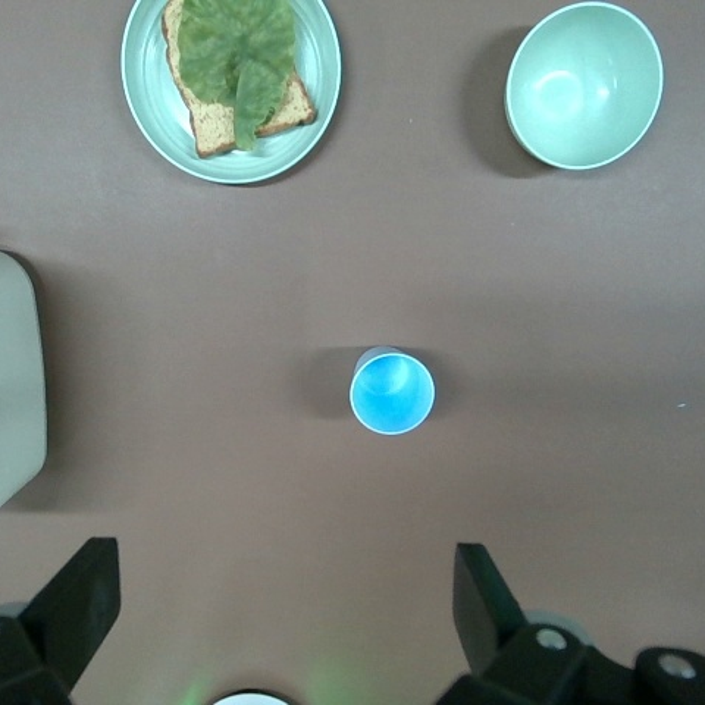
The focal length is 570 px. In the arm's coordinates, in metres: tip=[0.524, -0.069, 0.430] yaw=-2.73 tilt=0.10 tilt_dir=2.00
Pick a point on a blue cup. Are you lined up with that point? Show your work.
Blue cup: pixel (392, 385)
Spot straight below the gripper: (312, 339)
Gap right in the picture ≈ 0.082 m
Gap up in the picture ≈ -0.048 m
Picture right, in the arm's axes = (cos(yaw), sin(yaw)) = (cos(-2.73), sin(-2.73)) = (-0.916, -0.400)
Picture up, in the arm's axes = (-sin(yaw), cos(yaw)) = (0.400, -0.916)
Move = gap right × picture right + gap up × picture up = 0.082 × (-0.916, -0.400) + (-0.048) × (0.400, -0.916) = (-0.094, 0.011) m
New position = tip + move = (0.524, -0.069) + (-0.094, 0.011) = (0.430, -0.058) m
Length of the move = √((-0.094)² + 0.011²) = 0.095 m
Lined up (within 0.02 m)? 0.095 ≥ 0.02, so no
